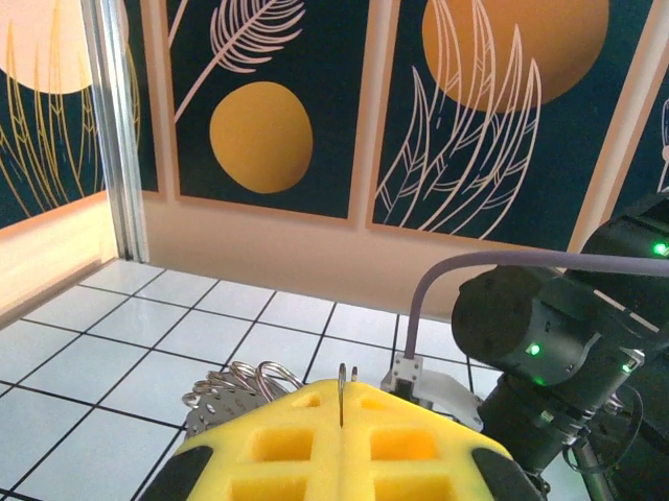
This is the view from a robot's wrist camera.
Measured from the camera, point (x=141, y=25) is 640 mm away.
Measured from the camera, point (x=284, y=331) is 583 mm away.
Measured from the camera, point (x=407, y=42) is 578 mm away.
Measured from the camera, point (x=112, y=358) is 502 mm away.
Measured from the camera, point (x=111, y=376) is 475 mm away.
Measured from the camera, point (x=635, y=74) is 539 mm away.
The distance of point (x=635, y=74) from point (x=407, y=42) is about 302 mm.
